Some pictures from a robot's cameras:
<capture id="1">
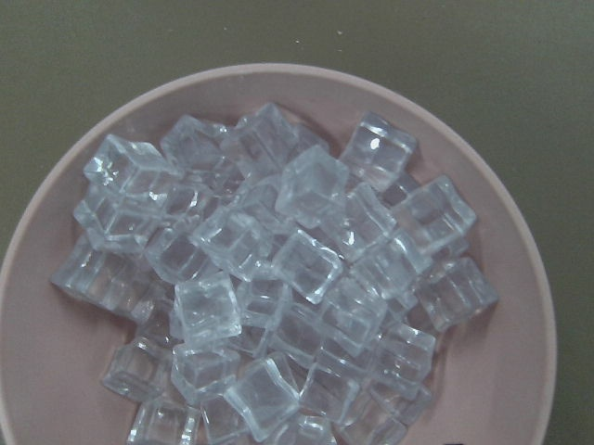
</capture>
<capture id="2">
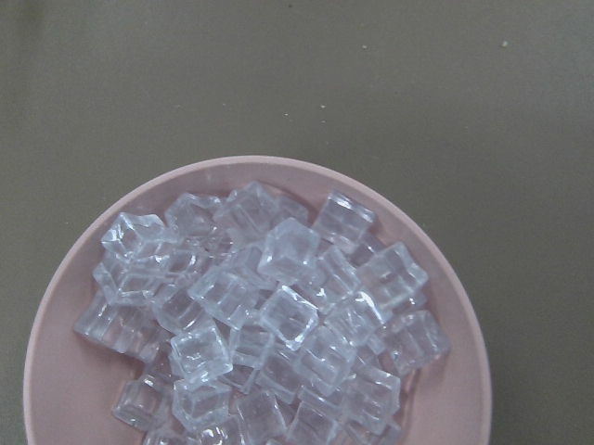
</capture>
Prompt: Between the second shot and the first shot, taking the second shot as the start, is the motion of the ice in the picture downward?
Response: no

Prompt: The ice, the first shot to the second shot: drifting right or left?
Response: left

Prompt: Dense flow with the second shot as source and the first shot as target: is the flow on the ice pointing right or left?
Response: right

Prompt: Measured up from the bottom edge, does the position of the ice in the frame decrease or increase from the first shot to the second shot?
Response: decrease

